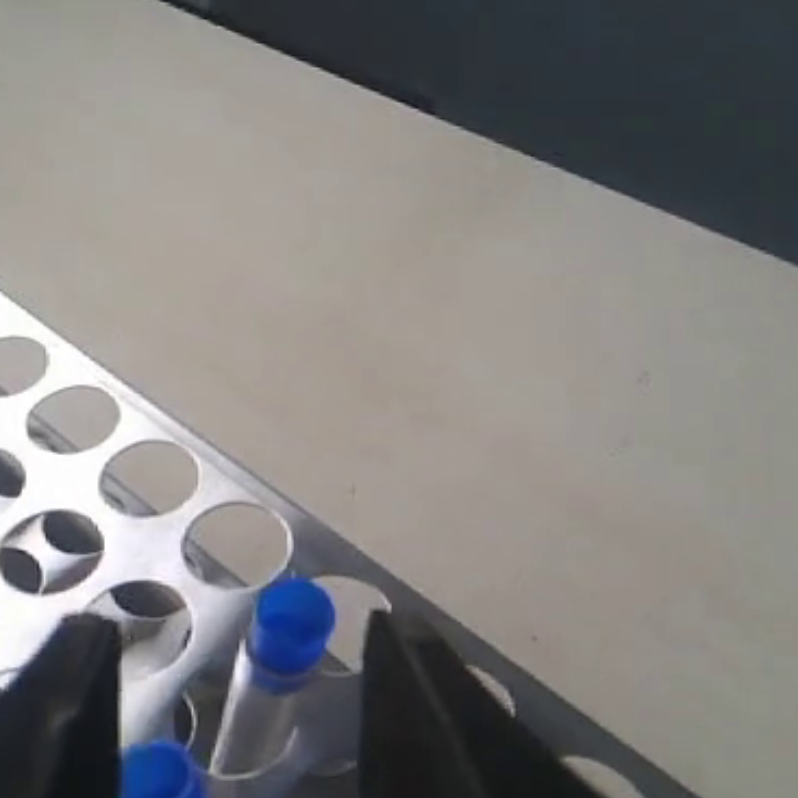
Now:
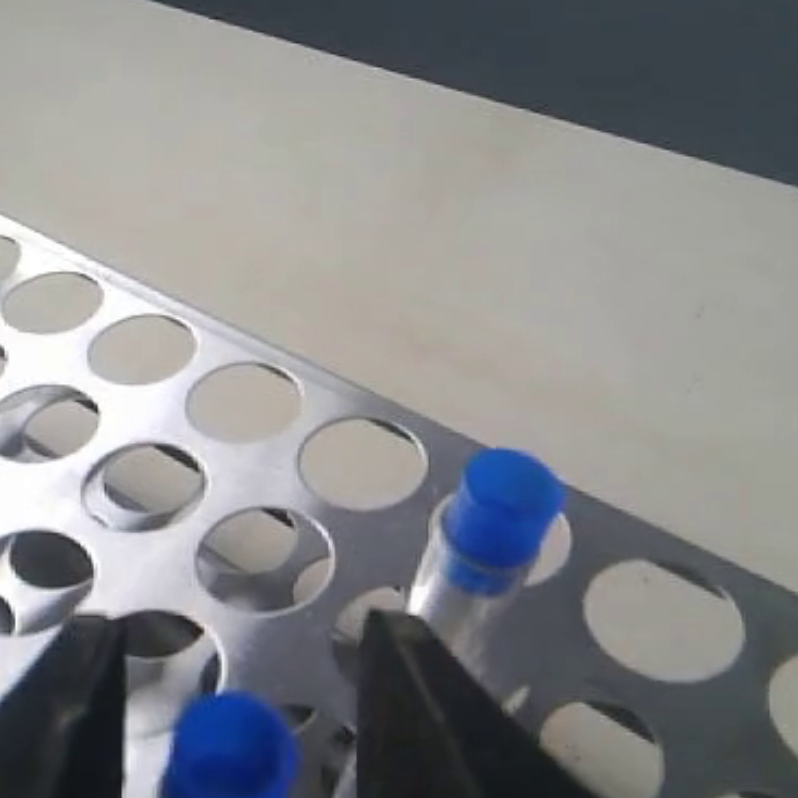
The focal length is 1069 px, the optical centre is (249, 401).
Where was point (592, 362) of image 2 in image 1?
[535, 422]
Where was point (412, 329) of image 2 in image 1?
[373, 376]
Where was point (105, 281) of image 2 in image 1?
[53, 349]
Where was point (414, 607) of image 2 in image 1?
[232, 696]
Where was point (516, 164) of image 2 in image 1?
[504, 212]
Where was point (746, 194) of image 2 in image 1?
[719, 260]
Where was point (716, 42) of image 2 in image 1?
[752, 75]
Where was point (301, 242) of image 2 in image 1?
[285, 279]
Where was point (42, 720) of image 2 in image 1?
on the gripper
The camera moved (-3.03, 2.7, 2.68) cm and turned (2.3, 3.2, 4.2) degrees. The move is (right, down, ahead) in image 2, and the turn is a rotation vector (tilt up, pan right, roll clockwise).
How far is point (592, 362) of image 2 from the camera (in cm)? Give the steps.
Same point in image 1: (535, 422)
Lens distortion: small
Without the rotation = (535, 422) rotated by (-2.3, -3.2, -4.2) degrees = (475, 446)
Parallax in x = 475 − 592 = -117 px
Pixels from centre = 475 − 249 = 226 px
Depth = (focal length × move right − pixels from centre × move ahead) / parallax = (1069 × (-3.03) − 226 × 2.68) / (-117) = (-3239.07 − 605.68) / (-117) = -3844.75 / (-117) = 32.9 cm
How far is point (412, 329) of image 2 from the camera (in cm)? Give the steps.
Same point in image 1: (373, 376)
Lens distortion: small
Without the rotation = (373, 376) rotated by (-2.3, -3.2, -4.2) degrees = (312, 412)
Parallax in x = 312 − 412 = -100 px
Pixels from centre = 312 − 249 = 63 px
Depth = (focal length × move right − pixels from centre × move ahead) / parallax = (1069 × (-3.03) − 63 × 2.68) / (-100) = (-3239.07 − 168.84) / (-100) = -3407.91 / (-100) = 34.1 cm
